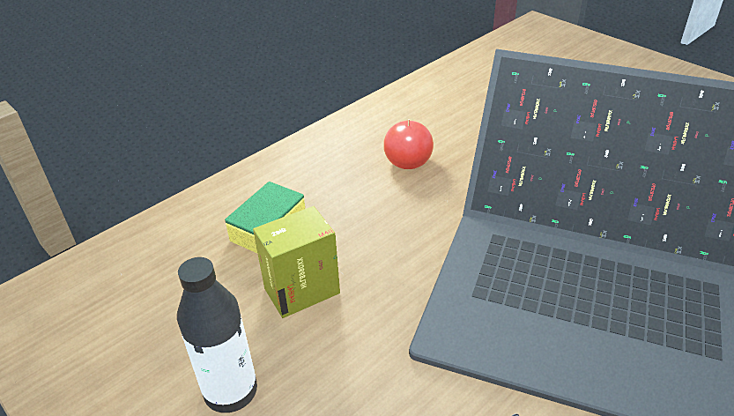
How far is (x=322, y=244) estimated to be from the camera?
0.693 metres

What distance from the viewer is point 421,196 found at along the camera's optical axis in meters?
0.892

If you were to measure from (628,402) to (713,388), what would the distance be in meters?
0.089

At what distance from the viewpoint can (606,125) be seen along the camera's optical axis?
772 mm

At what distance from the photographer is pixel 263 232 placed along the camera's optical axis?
69.6 centimetres

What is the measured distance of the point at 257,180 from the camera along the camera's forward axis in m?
0.931

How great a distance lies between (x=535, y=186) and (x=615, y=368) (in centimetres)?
25.0

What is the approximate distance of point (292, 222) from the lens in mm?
707

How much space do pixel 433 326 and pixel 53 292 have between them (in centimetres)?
46.1

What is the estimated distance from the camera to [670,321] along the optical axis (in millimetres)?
696

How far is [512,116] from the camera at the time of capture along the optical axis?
80.6 cm

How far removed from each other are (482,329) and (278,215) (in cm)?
29.1

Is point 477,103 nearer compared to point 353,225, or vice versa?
point 353,225

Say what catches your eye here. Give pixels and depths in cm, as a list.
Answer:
- sponge (262,212): 81.4 cm
- box (298,260): 68.8 cm
- bottle (215,338): 56.5 cm
- laptop (597,242): 79.0 cm

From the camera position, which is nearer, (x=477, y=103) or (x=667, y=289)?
(x=667, y=289)

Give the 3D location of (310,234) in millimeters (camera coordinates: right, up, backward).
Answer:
(-61, -29, -690)

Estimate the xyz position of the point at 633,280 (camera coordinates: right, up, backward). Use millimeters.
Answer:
(311, -85, -742)

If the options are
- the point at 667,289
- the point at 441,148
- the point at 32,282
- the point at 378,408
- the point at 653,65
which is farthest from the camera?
the point at 653,65
